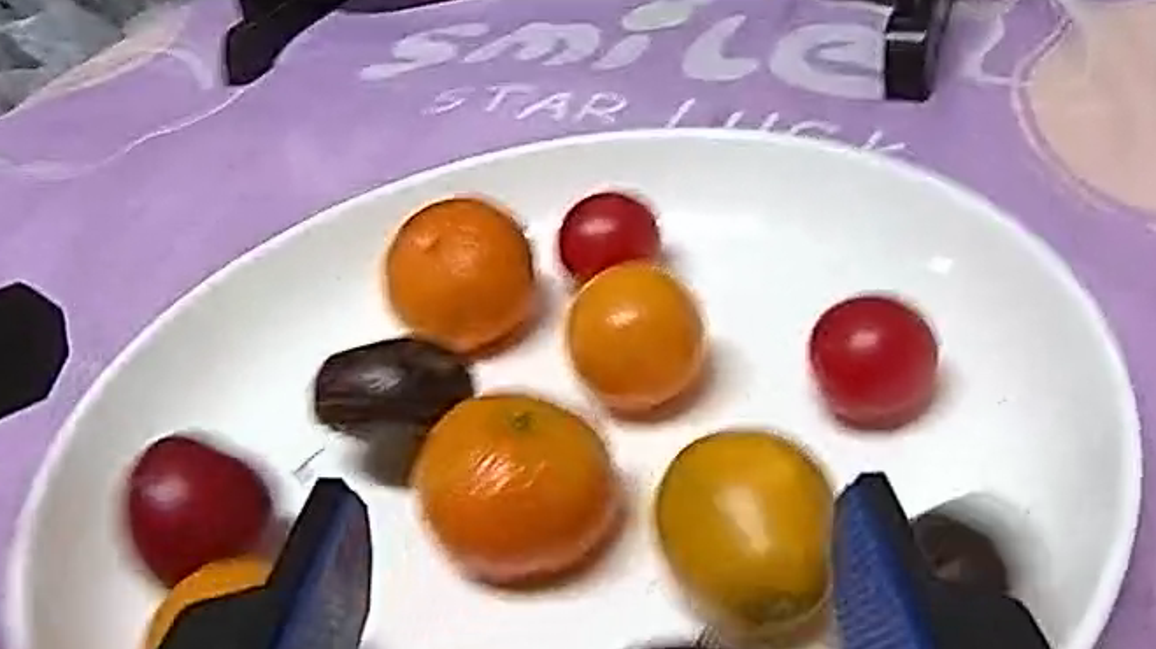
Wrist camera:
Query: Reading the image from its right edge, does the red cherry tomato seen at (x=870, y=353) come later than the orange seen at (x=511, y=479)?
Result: no
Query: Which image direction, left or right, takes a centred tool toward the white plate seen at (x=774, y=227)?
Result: right
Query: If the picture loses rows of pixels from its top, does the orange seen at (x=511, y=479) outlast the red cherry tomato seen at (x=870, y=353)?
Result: yes
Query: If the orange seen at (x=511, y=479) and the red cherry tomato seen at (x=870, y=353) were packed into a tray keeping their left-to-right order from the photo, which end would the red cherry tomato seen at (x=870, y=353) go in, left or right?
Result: right
